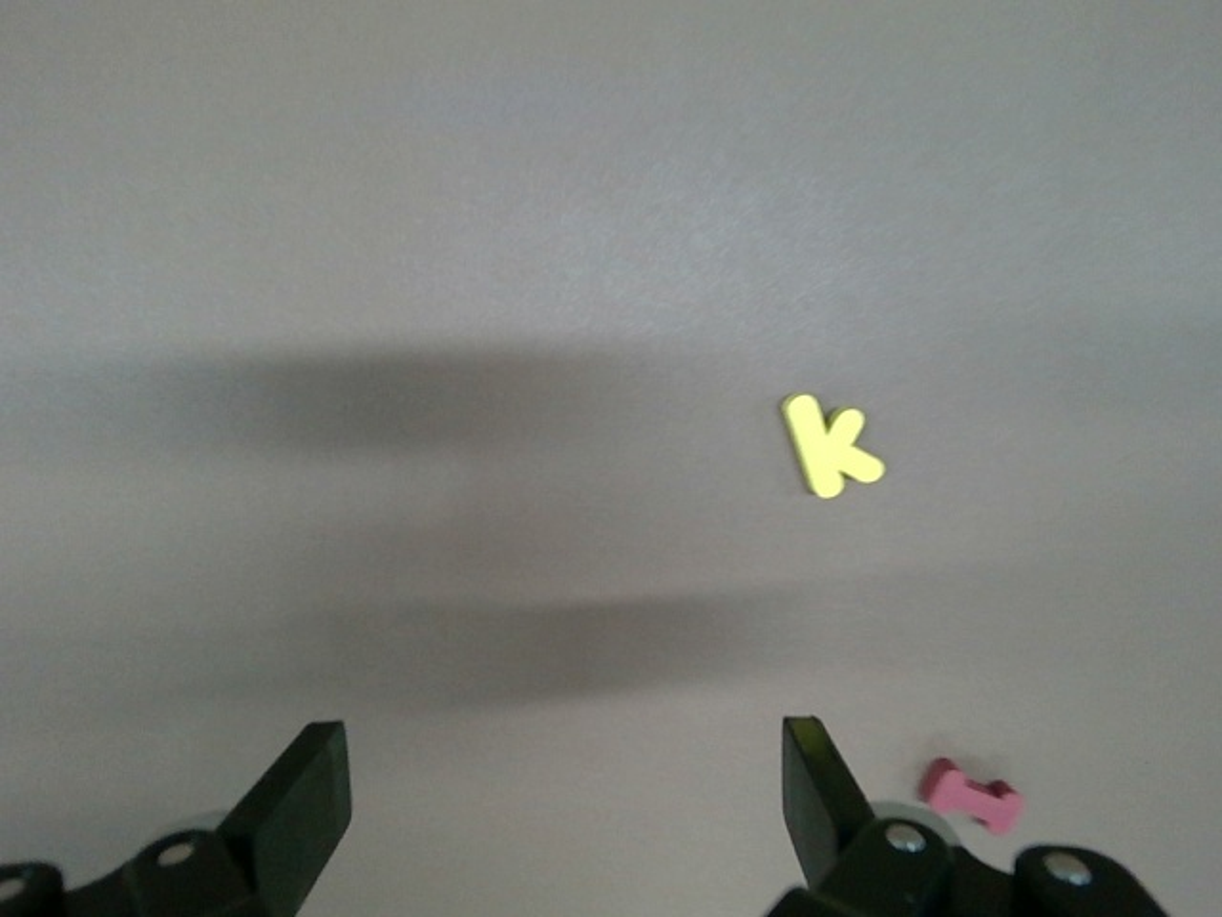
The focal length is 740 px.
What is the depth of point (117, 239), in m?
0.21
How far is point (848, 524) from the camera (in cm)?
23.9
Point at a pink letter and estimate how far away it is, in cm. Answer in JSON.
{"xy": [970, 795], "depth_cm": 25.0}
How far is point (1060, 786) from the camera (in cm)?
26.0
